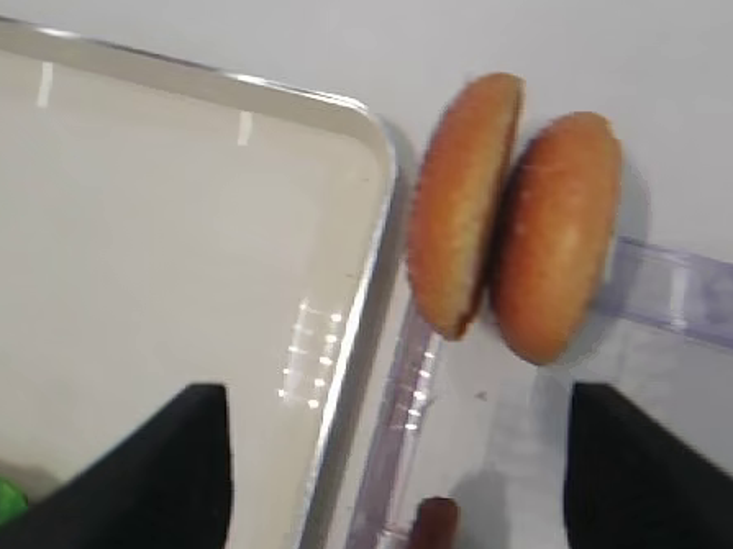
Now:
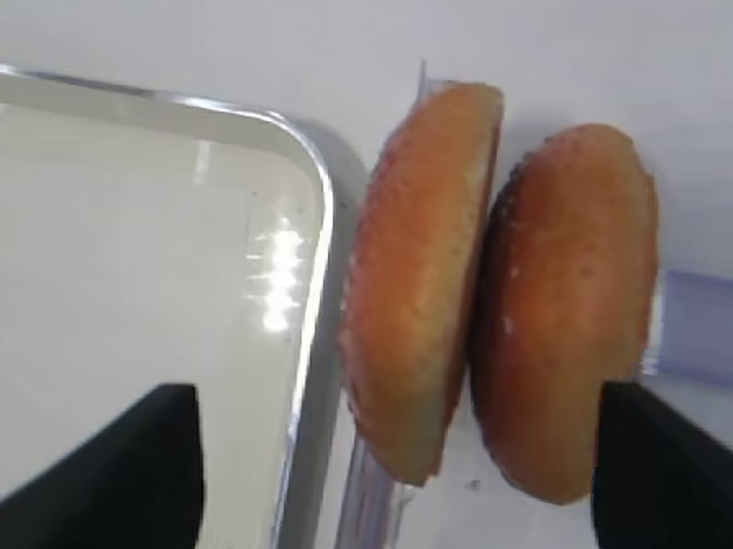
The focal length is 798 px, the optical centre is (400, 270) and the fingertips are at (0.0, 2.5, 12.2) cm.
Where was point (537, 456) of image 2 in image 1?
[532, 325]
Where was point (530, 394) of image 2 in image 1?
[531, 270]
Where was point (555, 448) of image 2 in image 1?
[546, 315]
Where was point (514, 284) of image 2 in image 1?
[525, 202]
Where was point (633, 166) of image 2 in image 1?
[608, 136]
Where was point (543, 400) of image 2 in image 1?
[540, 274]
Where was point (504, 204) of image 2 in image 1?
[521, 158]
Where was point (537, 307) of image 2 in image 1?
[539, 215]
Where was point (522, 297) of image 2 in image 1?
[530, 210]
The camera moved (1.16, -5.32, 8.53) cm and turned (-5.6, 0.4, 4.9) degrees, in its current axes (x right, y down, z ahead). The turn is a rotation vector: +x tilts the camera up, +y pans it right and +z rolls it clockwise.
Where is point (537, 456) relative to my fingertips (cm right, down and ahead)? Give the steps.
Same point in image 1: (532, 325)
Lens distortion: small
Corrected for the turn = (532, 325) rotated by (5.6, -0.4, -4.9) degrees = (527, 236)
Disparity in y = 236 - 456 = -220 px
Pixels from centre = 236 - 270 = -34 px
Depth = (focal length × move down - pixels from centre × move ahead) / disparity = (798 × (-5.32) - (-34) × 8.53) / (-220) = (-4245.36 - (-290.02)) / (-220) = -3955.34 / (-220) = 18.0 cm
Right of the camera = (x - centre x) × depth / focal length = (537 - 400) × 18.0 / 798 = 3.1 cm
Down from the camera = (y - centre y) × depth / focal length = (456 - 270) × 18.0 / 798 = 4.2 cm
Offset = (right, down, depth) - fingertips = (3.1, 4.2, 18.0) - (0.0, 2.5, 12.2) = (3.1, 1.7, 5.8) cm
Between the fingers? no
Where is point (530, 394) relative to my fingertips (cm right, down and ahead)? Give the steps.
Same point in image 1: (531, 270)
Lens distortion: small
Corrected for the turn = (531, 270) rotated by (5.6, -0.4, -4.9) degrees = (522, 181)
Disparity in y = 181 - 394 = -213 px
Pixels from centre = 181 - 270 = -89 px
Depth = (focal length × move down - pixels from centre × move ahead) / disparity = (798 × (-5.32) - (-89) × 8.53) / (-213) = (-4245.36 - (-759.17)) / (-213) = -3486.19 / (-213) = 16.4 cm
Right of the camera = (x - centre x) × depth / focal length = (530 - 400) × 16.4 / 798 = 2.7 cm
Down from the camera = (y - centre y) × depth / focal length = (394 - 270) × 16.4 / 798 = 2.5 cm
Offset = (right, down, depth) - fingertips = (2.7, 2.5, 16.4) - (0.0, 2.5, 12.2) = (2.7, 0.0, 4.2) cm
Between the fingers? no
